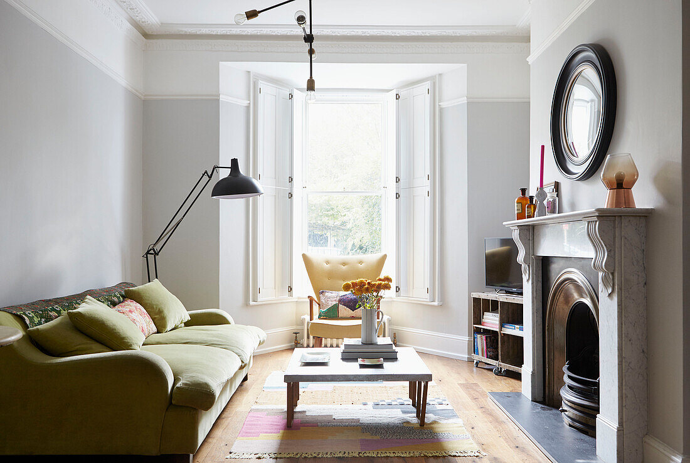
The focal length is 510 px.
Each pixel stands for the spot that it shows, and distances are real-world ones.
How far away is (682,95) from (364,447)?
226cm

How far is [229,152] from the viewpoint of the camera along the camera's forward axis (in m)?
5.10

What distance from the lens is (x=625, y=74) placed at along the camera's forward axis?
262 centimetres

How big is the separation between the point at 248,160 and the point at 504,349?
3025 mm

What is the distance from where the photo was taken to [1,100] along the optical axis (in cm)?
291

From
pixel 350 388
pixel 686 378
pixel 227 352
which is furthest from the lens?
pixel 350 388

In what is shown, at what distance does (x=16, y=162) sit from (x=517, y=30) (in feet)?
14.3

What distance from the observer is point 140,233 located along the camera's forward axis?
4969 mm

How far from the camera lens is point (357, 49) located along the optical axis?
201 inches

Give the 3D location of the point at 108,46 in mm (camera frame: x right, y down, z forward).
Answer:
(-1951, -1531, 4250)

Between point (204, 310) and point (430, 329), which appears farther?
point (430, 329)

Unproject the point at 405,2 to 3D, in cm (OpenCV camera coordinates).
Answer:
(52, -197, 441)

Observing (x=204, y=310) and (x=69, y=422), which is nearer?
(x=69, y=422)

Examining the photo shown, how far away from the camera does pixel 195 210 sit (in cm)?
500

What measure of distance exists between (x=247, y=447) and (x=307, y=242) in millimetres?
3204

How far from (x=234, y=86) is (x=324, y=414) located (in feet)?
11.0

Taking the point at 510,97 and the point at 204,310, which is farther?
the point at 510,97

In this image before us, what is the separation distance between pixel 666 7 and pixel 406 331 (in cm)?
386

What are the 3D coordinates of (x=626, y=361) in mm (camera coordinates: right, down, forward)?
(1323, 612, 2420)

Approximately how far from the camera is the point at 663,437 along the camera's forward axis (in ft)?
7.52

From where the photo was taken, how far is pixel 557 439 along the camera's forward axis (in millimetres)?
2795

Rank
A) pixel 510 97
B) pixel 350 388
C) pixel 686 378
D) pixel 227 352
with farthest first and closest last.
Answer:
pixel 510 97 → pixel 350 388 → pixel 227 352 → pixel 686 378

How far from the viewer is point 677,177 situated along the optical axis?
2217mm
